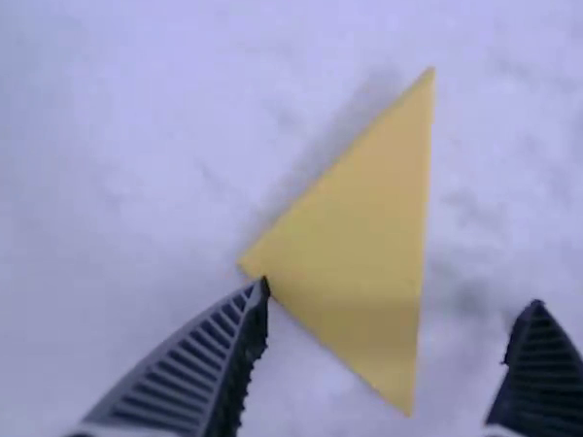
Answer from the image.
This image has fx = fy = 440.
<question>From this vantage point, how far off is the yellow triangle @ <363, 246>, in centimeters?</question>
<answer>Around 11.4 centimeters</answer>
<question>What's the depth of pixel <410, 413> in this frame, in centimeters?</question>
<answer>Around 13.5 centimeters</answer>
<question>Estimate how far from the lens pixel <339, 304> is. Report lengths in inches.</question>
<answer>Around 4.7 inches</answer>
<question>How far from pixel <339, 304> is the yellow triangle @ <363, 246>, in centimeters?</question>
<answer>Around 1.8 centimeters</answer>
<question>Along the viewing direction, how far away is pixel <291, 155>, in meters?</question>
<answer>Around 0.114 meters</answer>
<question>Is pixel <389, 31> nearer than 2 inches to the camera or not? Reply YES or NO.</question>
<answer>NO</answer>
